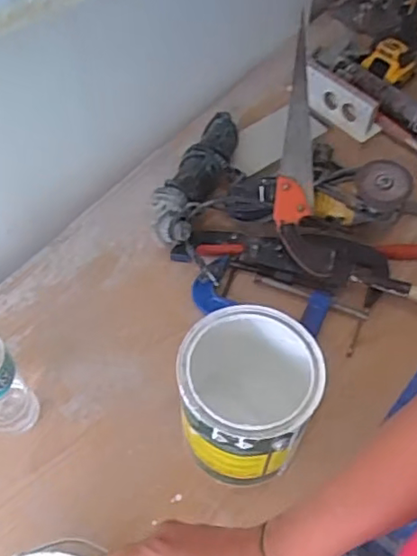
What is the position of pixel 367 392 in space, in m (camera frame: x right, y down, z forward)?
(0.236, 0.172, 0.873)

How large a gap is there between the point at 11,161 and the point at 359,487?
1436 mm

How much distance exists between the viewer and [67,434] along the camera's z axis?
32.53 inches

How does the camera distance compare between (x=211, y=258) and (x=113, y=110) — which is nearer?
(x=211, y=258)

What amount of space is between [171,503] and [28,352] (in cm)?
31.4

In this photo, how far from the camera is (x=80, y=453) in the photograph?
2.588ft

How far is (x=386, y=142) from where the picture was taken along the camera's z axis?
1.136m

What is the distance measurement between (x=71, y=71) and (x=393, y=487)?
1.128 metres

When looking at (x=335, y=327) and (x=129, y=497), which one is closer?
(x=129, y=497)

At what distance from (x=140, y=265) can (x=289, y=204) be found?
0.866 feet

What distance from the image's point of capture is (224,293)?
3.107ft

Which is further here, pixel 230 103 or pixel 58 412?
pixel 230 103

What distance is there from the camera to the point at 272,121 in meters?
1.166

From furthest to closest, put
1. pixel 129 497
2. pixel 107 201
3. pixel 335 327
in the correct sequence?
pixel 107 201 → pixel 335 327 → pixel 129 497

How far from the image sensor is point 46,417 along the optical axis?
0.835 meters

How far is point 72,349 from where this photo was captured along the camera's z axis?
88.3 centimetres

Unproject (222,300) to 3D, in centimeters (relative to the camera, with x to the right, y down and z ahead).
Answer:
(2.2, 3.5, 92.3)

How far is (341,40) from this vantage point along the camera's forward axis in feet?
4.345

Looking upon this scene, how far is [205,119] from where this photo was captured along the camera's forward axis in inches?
44.64

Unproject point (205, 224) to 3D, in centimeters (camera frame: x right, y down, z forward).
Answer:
(-0.6, -9.3, 102.9)

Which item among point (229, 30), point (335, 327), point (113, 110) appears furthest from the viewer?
point (113, 110)

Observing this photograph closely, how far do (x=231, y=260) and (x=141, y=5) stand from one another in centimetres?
46.7

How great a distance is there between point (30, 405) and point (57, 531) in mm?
175
